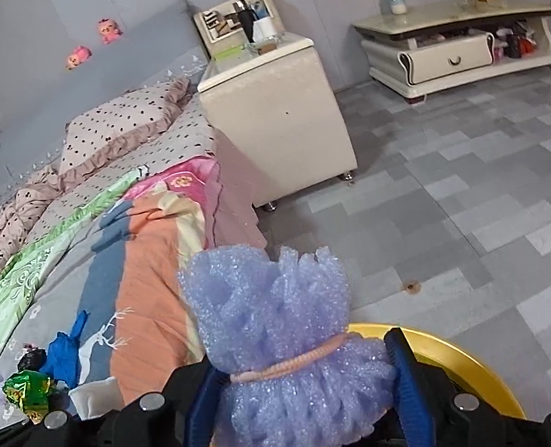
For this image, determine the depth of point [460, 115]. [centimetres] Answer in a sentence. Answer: The z-distance from the camera to point [460, 115] is 147.6 cm.
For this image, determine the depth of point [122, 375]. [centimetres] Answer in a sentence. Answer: The z-distance from the camera to point [122, 375] is 36.8 cm.
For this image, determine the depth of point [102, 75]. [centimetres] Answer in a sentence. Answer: The z-distance from the camera to point [102, 75] is 179.5 cm.
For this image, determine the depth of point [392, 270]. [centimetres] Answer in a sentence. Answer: The z-distance from the camera to point [392, 270] is 97.1 cm.
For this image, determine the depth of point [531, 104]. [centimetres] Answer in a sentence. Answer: The z-distance from the camera to point [531, 104] is 133.5 cm.
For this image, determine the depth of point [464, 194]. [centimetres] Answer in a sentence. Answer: The z-distance from the camera to point [464, 194] is 107.7 cm.
